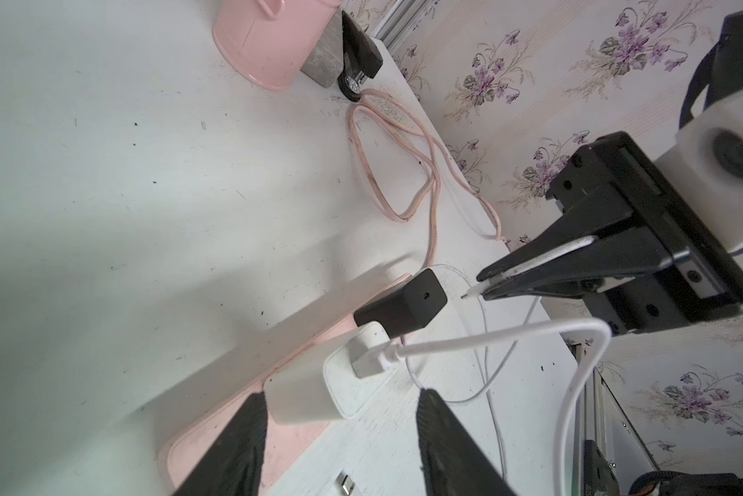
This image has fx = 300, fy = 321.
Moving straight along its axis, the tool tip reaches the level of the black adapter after 0.09 metres.
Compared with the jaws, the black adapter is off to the right.
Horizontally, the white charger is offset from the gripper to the left.
